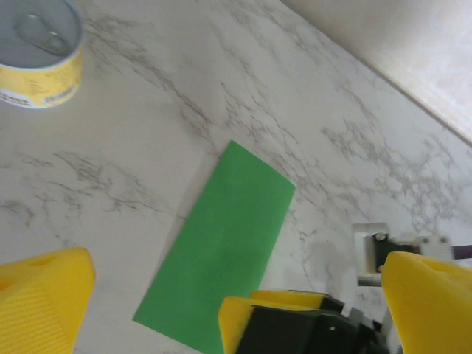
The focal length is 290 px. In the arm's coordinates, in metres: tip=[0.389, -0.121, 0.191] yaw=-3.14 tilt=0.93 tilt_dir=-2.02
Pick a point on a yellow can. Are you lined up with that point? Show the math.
Yellow can: at (33, 51)
Going straight down, the gripper lands at: (133, 261)
Error right in the picture ~ -0.091 m
Error up in the picture ~ 0.133 m
Picture right, in the arm's axes = (cos(yaw), sin(yaw)) = (cos(-3.14), sin(-3.14)) = (-1.000, -0.002)
Picture up, in the arm's axes = (-sin(yaw), cos(yaw)) = (0.002, -1.000)
Move = error right * picture right + error up * picture up = -0.091 * (-1.000, -0.002) + 0.133 * (0.002, -1.000) = (0.091, -0.133) m
Goal = tip + move = (0.389, -0.121) + (0.091, -0.133) = (0.480, -0.254) m
Length of the move = sqrt(0.091**2 + (-0.133)**2) = 0.161 m
Lined up (within 0.02 m)? 0.161 >= 0.02, so no
